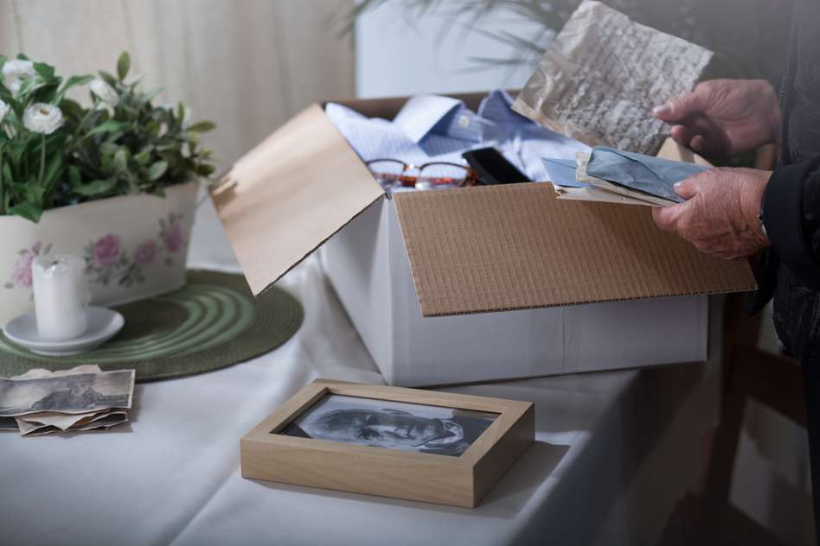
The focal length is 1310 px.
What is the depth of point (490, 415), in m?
1.141
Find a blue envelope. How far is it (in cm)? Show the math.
Position in the image: (640, 171)
Edges: (589, 161), (707, 169)
Size in the image = √((707 − 589)² + (169 − 161)²) = 118 px
Real size ≈ 10.5 cm
Depth = focal length × real size / size in the image = 1310 × 10.5 / 118 = 116.6 cm
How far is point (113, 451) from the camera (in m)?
1.171
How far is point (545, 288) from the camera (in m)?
1.194
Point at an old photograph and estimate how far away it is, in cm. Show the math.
Position in the image: (392, 424)
Edges: (286, 426), (485, 429)
Size in the image = √((485 − 286)² + (429 − 426)²) = 199 px
Real size ≈ 17.1 cm
Depth = focal length × real size / size in the image = 1310 × 17.1 / 199 = 112.6 cm
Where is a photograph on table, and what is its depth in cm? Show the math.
Position in the image: (390, 441)
Edges: (240, 441), (530, 441)
Size in the image = 530 − 240 = 290 px
Real size ≈ 24.4 cm
Depth = focal length × real size / size in the image = 1310 × 24.4 / 290 = 110.2 cm
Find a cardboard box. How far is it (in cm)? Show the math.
Position in the image: (472, 263)
Edges: (213, 193), (706, 323)
Size in the image = √((706 − 213)² + (323 − 193)²) = 510 px
Real size ≈ 49.3 cm
Depth = focal length × real size / size in the image = 1310 × 49.3 / 510 = 126.6 cm
